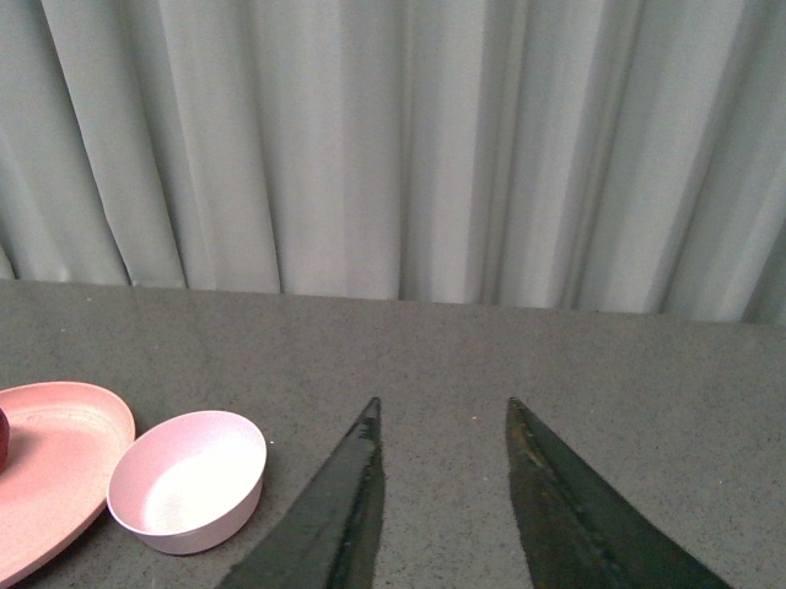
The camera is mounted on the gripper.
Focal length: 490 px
how much to move the arm left or right and up or down so it lines up with the bowl at column 189, row 481 Left: 189 mm / down: 284 mm.
Along the approach direction, how far is the bowl at column 189, row 481 past the fingertips? 215 mm.
